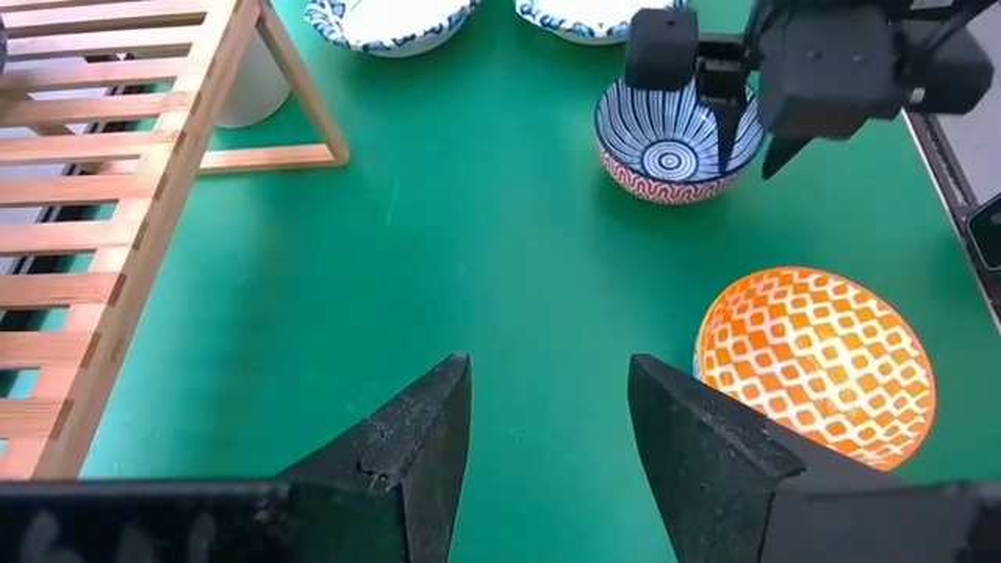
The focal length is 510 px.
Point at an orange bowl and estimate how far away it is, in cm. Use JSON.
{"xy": [807, 349], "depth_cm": 28.7}
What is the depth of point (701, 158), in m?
0.398
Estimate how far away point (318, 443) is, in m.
0.339
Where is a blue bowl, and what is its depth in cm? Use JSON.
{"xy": [654, 125], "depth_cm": 40.1}
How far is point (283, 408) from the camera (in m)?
0.352
